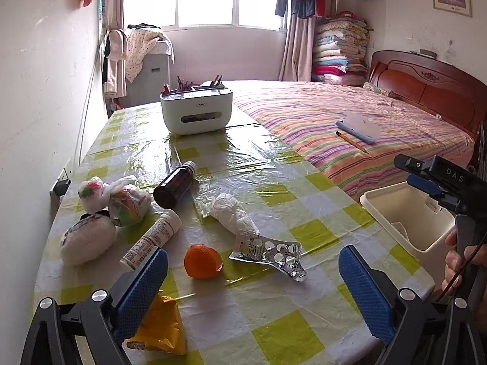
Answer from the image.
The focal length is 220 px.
Wider than 0.03 m? I mean the brown bottle at pixel column 175, row 185. Yes or no? Yes
how far apart the checked table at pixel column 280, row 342 and the white pill bottle at pixel column 151, row 240
(in metres) Roughly is fine. Reply in plain English. I get 0.19 m.
Tell me the distance between the crumpled foil blister pack at pixel column 269, row 253 and the cream bin at pixel column 412, row 220. (in metres) Roughly is fine. Reply in plain English. Roughly 0.42 m in a straight line.
What's the distance to the cream bin from the camera position in metres? Roughly is fine. Reply in plain English. Its depth is about 0.44 m.
